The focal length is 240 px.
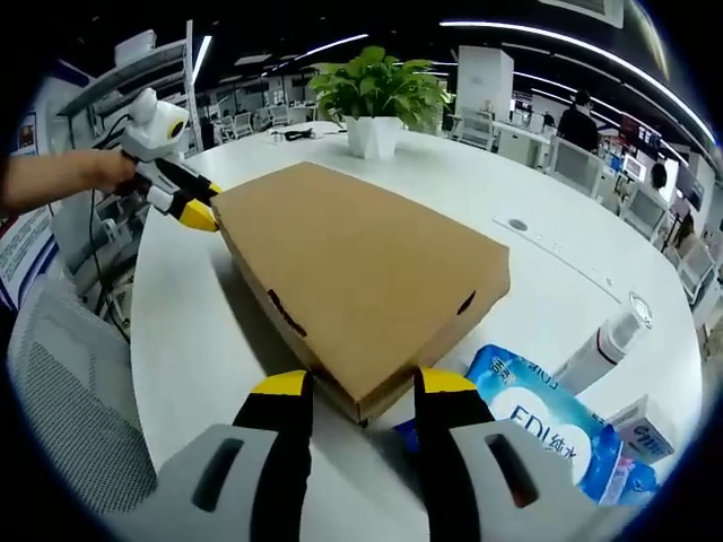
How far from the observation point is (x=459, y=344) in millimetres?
200

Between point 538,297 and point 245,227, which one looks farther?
point 538,297

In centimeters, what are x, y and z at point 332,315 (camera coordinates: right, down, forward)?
(-1.5, 2.4, 11.6)

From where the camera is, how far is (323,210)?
0.647 feet

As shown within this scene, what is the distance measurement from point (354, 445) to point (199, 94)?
24.919ft

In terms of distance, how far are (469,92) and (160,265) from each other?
20.048 ft

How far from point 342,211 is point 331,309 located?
101 mm

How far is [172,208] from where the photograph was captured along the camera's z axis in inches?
7.67

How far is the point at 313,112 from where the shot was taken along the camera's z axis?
5.002 metres

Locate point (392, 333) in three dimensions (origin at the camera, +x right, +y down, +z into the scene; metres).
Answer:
(0.014, 0.031, 0.107)

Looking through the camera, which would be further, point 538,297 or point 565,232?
point 565,232

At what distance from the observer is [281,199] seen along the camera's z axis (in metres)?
0.220

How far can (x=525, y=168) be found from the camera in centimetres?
67.7

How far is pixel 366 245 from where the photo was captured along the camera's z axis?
0.158 m

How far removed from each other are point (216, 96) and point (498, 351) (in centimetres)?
753.7

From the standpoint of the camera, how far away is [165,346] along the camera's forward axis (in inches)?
7.48

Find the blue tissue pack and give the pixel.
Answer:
(550, 429)

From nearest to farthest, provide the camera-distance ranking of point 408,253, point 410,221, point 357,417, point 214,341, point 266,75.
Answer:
point 357,417, point 408,253, point 410,221, point 214,341, point 266,75
